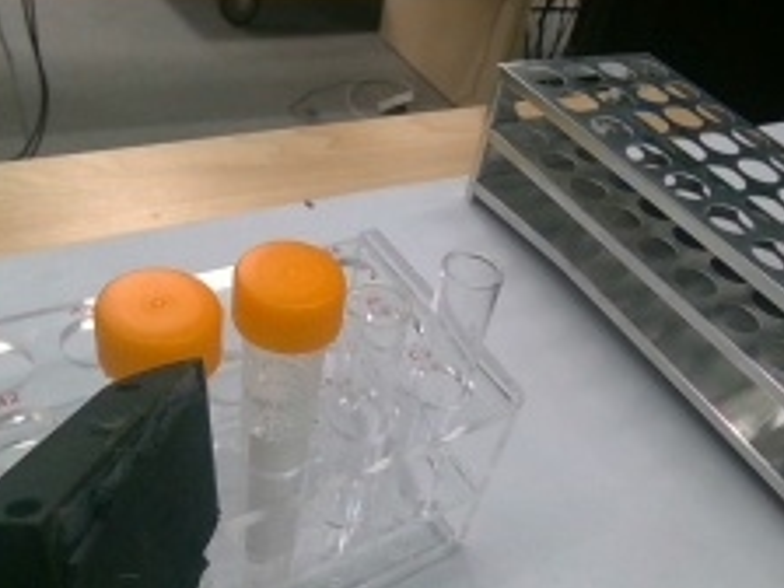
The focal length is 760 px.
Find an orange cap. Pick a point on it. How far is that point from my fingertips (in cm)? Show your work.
Where the fingertips would meet: at (504, 405), depth ≈ 11.2 cm
Orange cap: at (292, 278), depth ≈ 13.8 cm
Ahead = object depth - fingertip depth = 13.8 - 11.2 = 2.6 cm
Right of the fingertips ≈ -3.6 cm
Down from the fingertips ≈ -2.3 cm
Straight-line distance = √(ahead² + right² + down²) = √(2.6² + (-3.6)² + (-2.3)²) = 5.0 cm
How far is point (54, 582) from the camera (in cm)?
6.2
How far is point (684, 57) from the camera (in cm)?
130.7
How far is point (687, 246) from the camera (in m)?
0.311
